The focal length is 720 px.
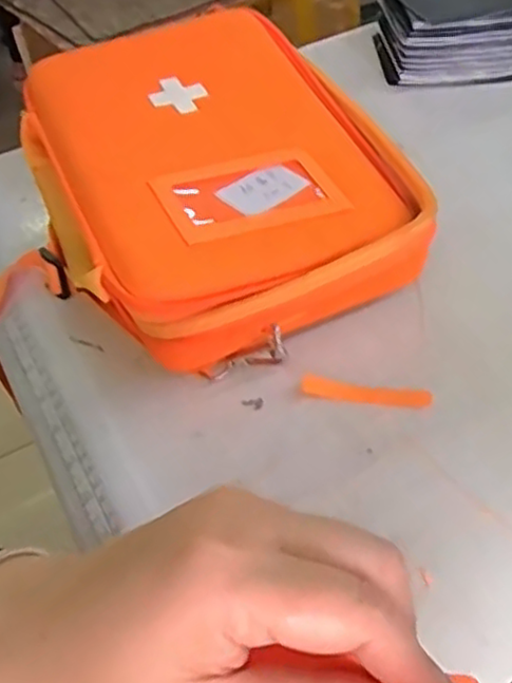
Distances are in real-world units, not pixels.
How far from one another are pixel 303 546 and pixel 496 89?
50.6cm

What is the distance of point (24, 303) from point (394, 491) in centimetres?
26.4

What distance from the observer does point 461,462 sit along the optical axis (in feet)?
1.222

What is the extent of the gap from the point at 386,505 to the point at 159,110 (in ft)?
0.951

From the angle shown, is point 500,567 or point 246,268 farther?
point 246,268

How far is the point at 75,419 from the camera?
0.414 meters

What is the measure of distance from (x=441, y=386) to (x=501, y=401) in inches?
1.28

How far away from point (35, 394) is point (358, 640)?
29.8cm

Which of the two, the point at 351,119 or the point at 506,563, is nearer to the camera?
the point at 506,563

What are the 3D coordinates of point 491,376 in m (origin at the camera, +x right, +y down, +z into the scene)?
(0.132, 0.020, 0.409)

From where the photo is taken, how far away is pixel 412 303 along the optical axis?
440mm

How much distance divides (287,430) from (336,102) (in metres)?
0.222

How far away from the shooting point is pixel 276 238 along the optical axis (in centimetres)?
39.7

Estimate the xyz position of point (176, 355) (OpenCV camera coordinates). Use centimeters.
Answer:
(-4.3, 0.7, 39.1)

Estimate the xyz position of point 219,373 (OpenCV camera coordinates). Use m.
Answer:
(-0.021, 0.018, 0.410)

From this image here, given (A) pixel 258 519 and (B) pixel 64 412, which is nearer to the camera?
(A) pixel 258 519

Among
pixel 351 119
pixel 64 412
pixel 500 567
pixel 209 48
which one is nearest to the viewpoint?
pixel 500 567

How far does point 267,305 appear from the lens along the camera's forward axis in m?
0.377

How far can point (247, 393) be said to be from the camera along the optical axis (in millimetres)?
403

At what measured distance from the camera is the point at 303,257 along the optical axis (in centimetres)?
38.9

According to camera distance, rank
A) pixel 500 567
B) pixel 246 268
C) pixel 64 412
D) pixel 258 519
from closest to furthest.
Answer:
pixel 258 519 → pixel 500 567 → pixel 246 268 → pixel 64 412

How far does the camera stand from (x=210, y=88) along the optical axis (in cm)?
48.9

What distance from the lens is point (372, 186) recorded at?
42.7 cm
